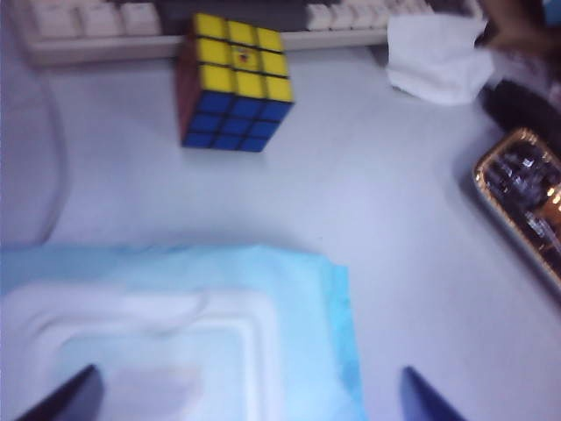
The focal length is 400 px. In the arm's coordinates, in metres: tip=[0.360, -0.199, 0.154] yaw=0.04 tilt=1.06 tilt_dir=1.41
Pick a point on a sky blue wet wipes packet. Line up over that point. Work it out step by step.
Sky blue wet wipes packet: at (175, 351)
Going straight down, the gripper lands at: (192, 398)
Gap right in the image ≈ -0.010 m
Gap up in the image ≈ 0.016 m
Image right, in the arm's axes = (cos(yaw), sin(yaw)) = (cos(0.04), sin(0.04)) = (0.999, 0.040)
Image up, in the arm's axes = (-sin(yaw), cos(yaw)) = (-0.040, 0.999)
Move = gap right · image right + gap up · image up = -0.010 · (0.999, 0.040) + 0.016 · (-0.040, 0.999) = (-0.011, 0.016) m
Target = tip + move = (0.360, -0.199) + (-0.011, 0.016) = (0.349, -0.183) m
Length of the move = √((-0.011)² + 0.016²) = 0.019 m
Already lined up (within 0.02 m)? 0.019 < 0.02, so yes
